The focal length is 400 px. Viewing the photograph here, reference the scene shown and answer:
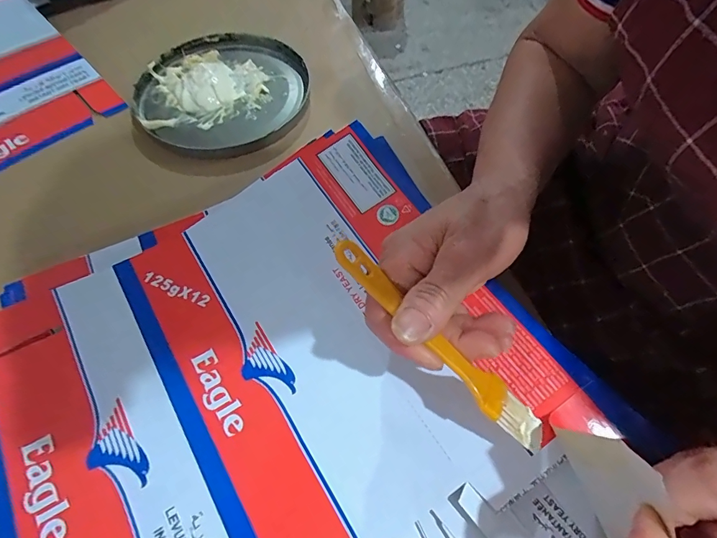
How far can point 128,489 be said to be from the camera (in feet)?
0.679

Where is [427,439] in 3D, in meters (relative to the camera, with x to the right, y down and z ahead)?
(0.038, 0.095, 0.224)

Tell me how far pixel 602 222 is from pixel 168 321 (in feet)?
1.183

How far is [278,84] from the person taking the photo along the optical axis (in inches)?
16.12

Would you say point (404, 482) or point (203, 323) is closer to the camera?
point (404, 482)

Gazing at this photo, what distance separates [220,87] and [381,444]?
0.357 meters

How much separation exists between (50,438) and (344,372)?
0.162m

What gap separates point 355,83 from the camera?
16.57 inches

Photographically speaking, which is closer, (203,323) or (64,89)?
(203,323)

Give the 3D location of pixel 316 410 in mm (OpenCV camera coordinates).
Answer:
(-24, 83, 235)

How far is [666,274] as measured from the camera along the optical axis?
12.18 inches

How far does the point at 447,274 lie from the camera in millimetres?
188

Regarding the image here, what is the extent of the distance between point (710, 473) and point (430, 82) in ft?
5.256

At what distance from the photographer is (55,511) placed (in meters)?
0.198

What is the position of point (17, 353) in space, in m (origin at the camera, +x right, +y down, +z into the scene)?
(-0.203, 0.050, 0.240)

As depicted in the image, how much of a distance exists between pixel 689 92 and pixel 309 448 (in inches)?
10.36

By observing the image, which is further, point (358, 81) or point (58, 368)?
point (358, 81)

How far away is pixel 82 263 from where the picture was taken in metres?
0.295

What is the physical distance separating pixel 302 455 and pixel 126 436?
0.097 m

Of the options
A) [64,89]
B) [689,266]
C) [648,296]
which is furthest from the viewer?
[64,89]

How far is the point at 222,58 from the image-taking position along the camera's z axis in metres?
0.426

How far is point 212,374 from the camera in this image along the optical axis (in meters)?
0.244

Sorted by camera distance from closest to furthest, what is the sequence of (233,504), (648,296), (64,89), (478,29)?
(233,504) → (648,296) → (64,89) → (478,29)
